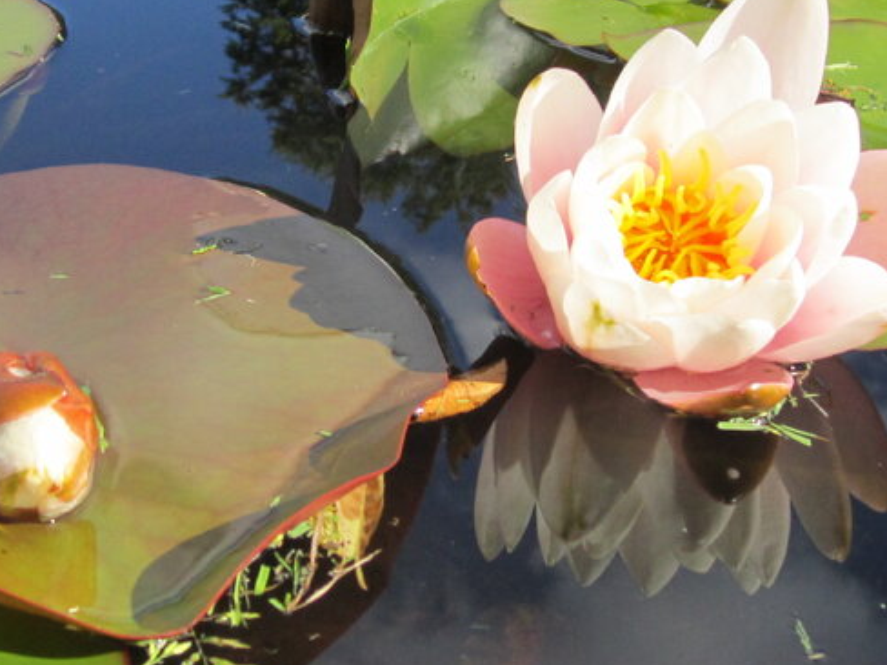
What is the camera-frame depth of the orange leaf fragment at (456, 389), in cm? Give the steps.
Edges: (414, 413), (508, 376)
Actual size across the view ≈ 2.8 cm
Size in the image = √((508 - 414)² + (413 - 376)²) = 101 px
Focal length ≈ 1800 px
Depth = focal length · actual size / size in the image = 1800 · 2.8 / 101 = 49.9 cm
